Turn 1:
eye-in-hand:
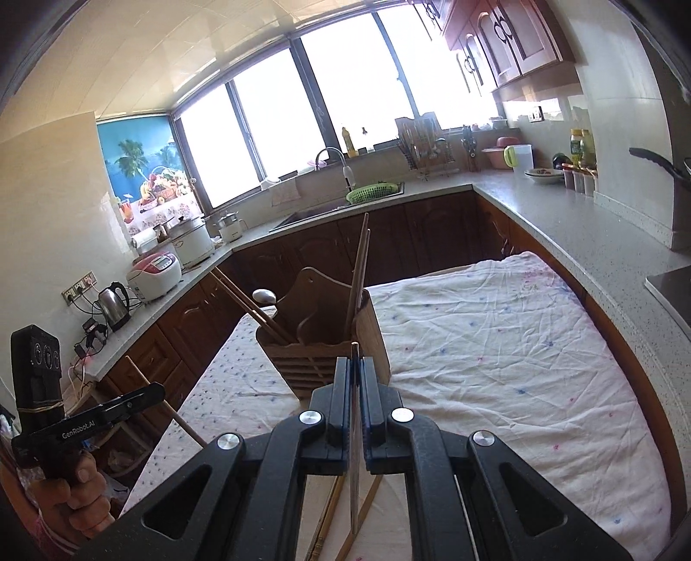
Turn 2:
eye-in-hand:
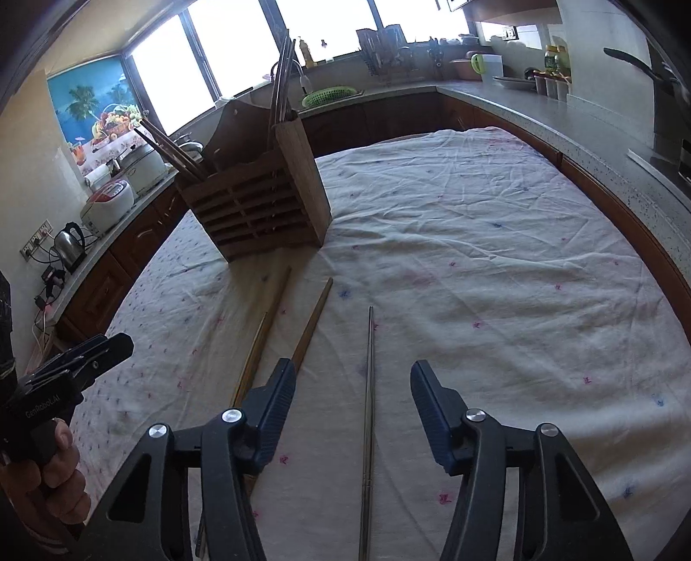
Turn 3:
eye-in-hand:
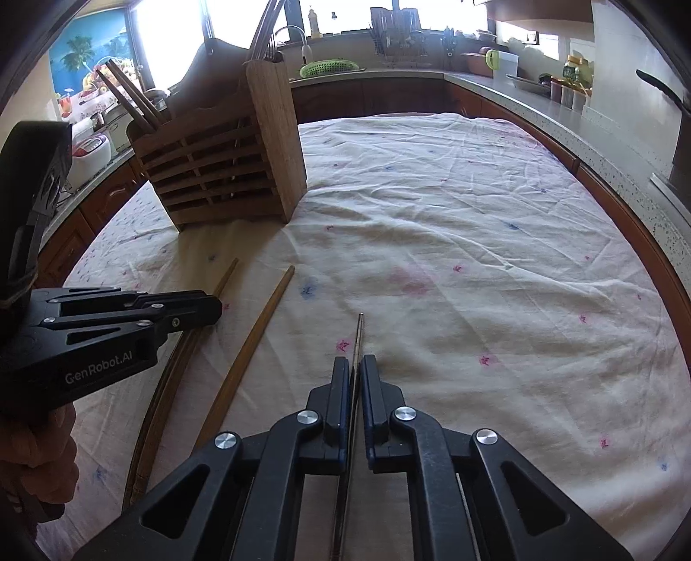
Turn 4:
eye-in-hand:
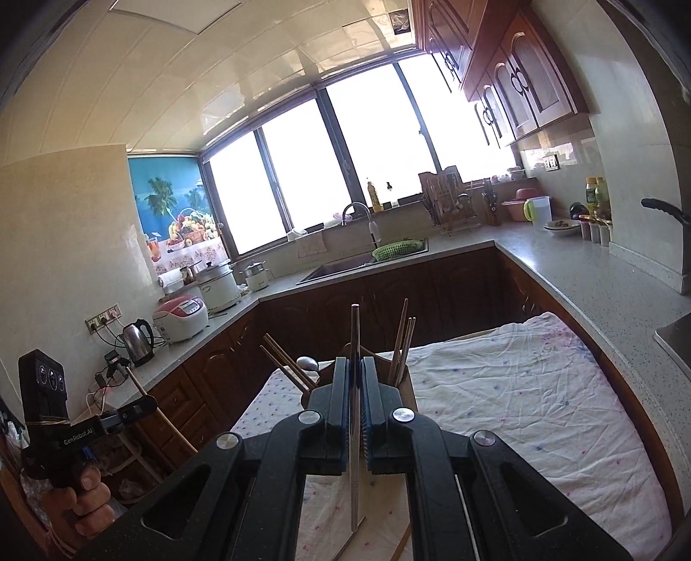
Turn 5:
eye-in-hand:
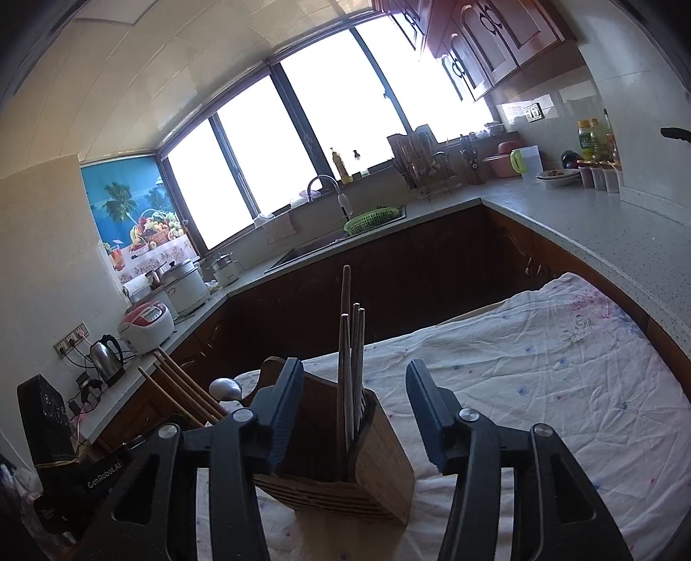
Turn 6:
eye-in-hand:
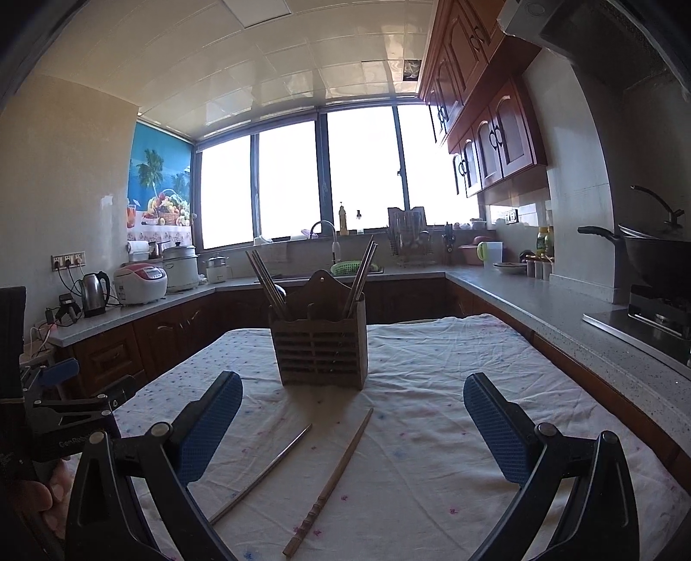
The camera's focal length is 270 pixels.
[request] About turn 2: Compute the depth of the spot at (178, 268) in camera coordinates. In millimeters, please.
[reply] 366 mm
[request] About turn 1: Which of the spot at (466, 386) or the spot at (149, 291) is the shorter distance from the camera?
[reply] The spot at (466, 386)
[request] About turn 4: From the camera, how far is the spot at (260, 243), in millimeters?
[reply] 2339 mm
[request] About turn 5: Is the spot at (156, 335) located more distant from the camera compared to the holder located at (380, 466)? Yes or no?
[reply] Yes
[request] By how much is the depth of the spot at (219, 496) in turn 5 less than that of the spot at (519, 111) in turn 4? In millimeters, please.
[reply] 739 mm
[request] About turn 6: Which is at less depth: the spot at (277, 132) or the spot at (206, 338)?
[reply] The spot at (206, 338)
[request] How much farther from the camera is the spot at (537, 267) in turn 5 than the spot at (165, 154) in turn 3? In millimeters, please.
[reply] 461 mm
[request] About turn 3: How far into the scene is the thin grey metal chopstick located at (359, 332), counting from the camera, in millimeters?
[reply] 140 mm
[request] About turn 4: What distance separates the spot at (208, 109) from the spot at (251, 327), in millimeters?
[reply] 1702 mm
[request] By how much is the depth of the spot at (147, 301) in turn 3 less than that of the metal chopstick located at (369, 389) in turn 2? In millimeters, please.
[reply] 40 mm
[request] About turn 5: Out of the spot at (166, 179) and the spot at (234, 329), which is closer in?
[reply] The spot at (234, 329)
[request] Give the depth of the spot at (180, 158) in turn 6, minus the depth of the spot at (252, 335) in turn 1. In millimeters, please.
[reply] 1289 mm
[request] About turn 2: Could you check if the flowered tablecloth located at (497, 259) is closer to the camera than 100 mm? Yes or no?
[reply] No
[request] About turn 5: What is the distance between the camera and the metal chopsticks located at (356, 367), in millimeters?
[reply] 142 mm
